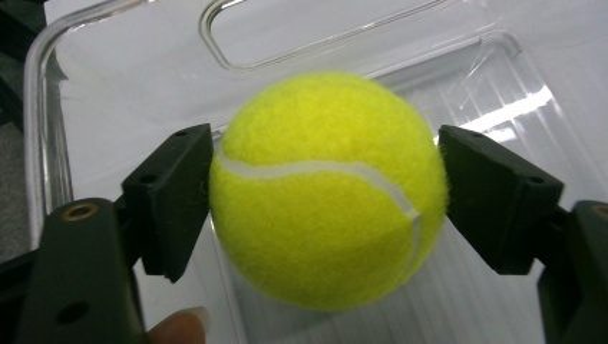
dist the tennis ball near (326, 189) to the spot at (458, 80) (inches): 3.8
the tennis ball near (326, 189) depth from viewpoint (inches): 2.9
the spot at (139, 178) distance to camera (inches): 2.9
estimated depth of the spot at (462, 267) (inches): 4.6
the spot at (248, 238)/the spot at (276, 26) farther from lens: spot at (276, 26)
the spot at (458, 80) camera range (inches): 5.3
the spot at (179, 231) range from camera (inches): 3.2
